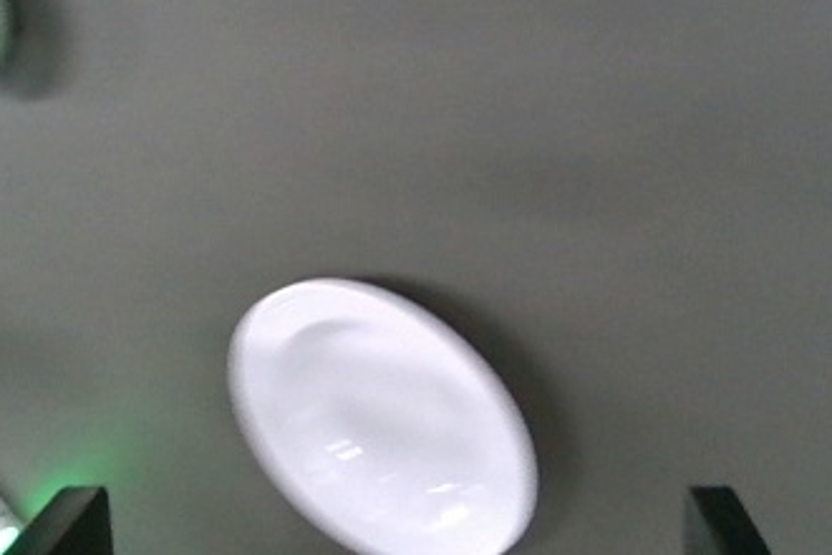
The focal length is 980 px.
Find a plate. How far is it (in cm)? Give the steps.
Pixel: (394, 437)
Opposite edges: (259, 303), (505, 549)
Size in the image = √((505 − 259)² + (549 − 303)²) = 348 px
Real size ≈ 22.1 cm
Distance from the camera = focal length × real size / size in the image = 980 × 22.1 / 348 = 62.2 cm
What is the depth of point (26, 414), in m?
0.91
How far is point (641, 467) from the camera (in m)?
0.58
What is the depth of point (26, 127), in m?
0.73
